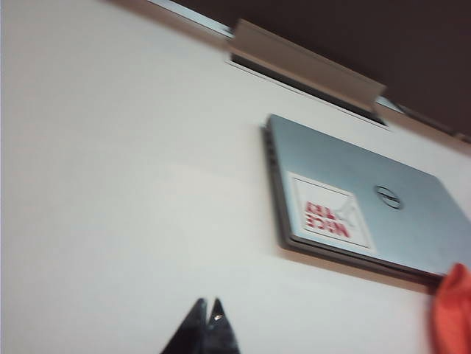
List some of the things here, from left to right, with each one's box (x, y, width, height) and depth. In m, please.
- silver laptop: [266, 115, 205, 168], 0.376 m
- red cloth: [433, 263, 38, 91], 0.336 m

